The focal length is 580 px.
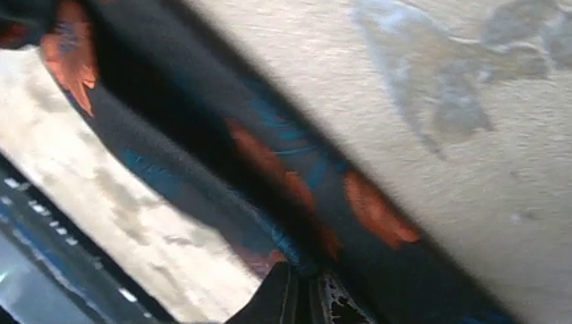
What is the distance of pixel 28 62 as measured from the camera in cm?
20.3

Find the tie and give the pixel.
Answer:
(299, 177)

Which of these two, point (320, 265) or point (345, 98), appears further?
point (320, 265)

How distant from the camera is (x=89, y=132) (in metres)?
0.210

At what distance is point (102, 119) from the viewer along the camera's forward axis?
0.502 ft

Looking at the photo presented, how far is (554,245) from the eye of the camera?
0.101m

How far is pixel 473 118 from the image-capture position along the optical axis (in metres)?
0.093

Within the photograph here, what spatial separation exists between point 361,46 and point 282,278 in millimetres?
53

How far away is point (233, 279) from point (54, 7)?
4.63 inches

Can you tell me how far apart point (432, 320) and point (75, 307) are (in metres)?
0.349

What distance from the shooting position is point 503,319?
0.407 feet

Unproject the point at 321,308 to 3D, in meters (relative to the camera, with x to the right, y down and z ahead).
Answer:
(0.006, 0.026, 0.104)

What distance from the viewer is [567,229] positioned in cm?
9.7

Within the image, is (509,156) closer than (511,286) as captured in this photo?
Yes

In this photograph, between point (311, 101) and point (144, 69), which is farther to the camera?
point (144, 69)

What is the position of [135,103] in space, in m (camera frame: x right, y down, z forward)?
(-0.037, -0.015, 0.144)

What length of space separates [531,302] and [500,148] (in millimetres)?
40

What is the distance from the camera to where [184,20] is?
123 mm
